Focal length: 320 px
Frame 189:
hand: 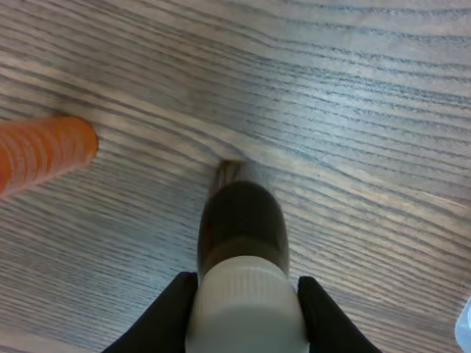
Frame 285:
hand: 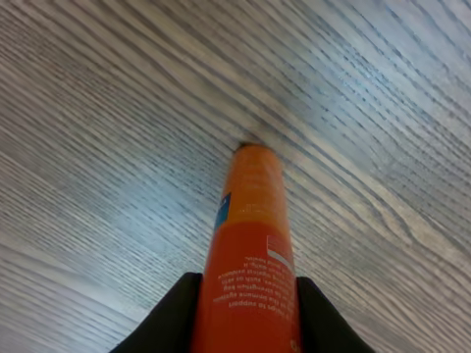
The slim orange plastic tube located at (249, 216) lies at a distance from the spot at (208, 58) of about 0.083 meters.
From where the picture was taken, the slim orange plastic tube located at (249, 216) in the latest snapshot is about 0.104 meters away.
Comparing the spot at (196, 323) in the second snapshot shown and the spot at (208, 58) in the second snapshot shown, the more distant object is the spot at (208, 58) in the second snapshot shown.
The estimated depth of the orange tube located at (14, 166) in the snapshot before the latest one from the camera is 0.111 meters.
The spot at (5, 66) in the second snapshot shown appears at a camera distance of 0.159 meters.
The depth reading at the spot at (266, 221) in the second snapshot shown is 0.102 meters.
